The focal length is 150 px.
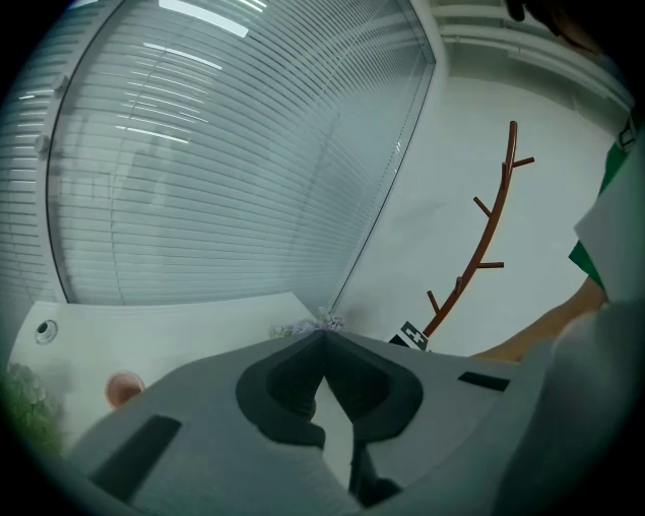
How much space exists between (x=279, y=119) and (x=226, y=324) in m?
0.520

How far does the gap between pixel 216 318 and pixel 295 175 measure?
1.420ft

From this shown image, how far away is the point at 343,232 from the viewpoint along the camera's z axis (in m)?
0.650

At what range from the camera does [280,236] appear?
1.475 ft

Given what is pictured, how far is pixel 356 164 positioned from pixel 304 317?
0.571 m

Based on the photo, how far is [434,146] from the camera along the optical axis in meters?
0.576

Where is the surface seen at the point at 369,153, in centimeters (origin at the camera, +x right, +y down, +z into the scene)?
(18.3, -40.9, 51.9)

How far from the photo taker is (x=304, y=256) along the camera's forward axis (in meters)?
0.557

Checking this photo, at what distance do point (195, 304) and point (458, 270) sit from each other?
99.2cm

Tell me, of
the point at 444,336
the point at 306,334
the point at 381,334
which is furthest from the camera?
the point at 381,334

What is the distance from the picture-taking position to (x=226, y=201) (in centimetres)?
30.4

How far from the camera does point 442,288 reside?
23.81 inches

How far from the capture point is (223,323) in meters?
0.333

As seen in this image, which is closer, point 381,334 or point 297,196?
point 297,196

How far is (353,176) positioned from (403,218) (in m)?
0.351

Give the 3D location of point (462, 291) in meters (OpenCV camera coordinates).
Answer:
(0.488, 0.116, 0.418)

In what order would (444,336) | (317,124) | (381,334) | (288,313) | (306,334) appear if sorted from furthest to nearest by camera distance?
(381,334)
(444,336)
(288,313)
(317,124)
(306,334)

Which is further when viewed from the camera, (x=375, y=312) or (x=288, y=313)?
(x=375, y=312)

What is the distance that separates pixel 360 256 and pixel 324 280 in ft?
0.817

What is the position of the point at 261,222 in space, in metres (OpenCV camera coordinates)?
(-0.163, -0.094, 0.389)

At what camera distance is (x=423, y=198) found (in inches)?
25.19

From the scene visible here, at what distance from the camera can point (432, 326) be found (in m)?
0.488

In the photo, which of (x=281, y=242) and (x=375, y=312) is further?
(x=375, y=312)
